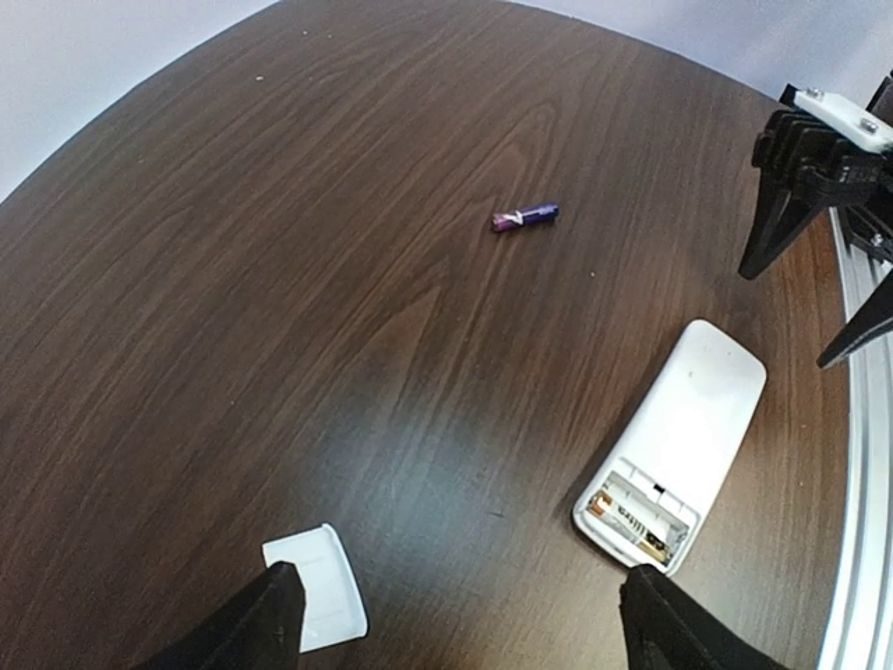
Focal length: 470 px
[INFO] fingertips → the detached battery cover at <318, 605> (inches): 4.2
